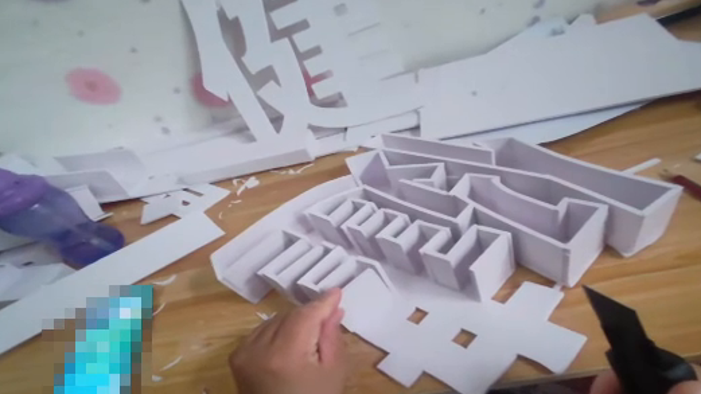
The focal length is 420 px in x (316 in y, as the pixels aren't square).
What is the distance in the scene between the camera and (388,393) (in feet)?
0.880

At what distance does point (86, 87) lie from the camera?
67.9 cm

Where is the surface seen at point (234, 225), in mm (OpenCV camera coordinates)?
(-140, 49, 502)

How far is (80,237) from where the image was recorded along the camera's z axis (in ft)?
1.605

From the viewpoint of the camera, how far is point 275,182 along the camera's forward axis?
560mm

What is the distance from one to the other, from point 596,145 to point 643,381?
34.1 cm

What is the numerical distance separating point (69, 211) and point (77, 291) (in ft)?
0.404

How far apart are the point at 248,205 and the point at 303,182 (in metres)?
0.079

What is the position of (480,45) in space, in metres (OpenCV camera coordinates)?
(0.195, -0.300, 0.670)

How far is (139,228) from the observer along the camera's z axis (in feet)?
1.955

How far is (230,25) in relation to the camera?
581 millimetres

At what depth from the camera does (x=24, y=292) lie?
0.461 meters

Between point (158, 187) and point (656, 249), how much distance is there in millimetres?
612

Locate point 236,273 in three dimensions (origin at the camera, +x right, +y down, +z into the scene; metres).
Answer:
(-0.098, 0.088, 0.352)

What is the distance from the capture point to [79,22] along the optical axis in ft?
1.981

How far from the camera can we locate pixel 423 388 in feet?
0.871
